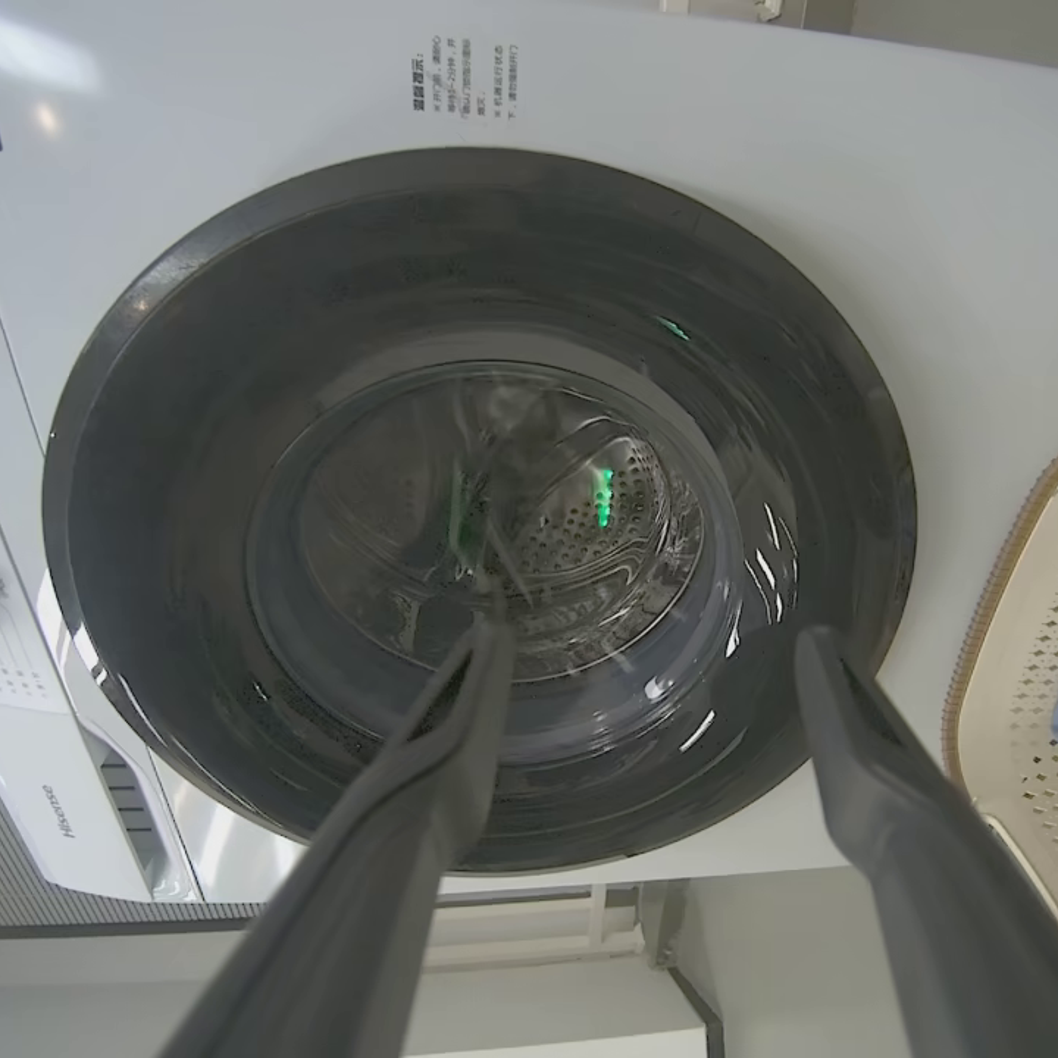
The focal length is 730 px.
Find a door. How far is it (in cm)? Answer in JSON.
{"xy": [132, 440], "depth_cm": 32.6}
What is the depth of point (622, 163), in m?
0.32
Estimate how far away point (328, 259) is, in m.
0.30
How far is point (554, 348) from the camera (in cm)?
35.3
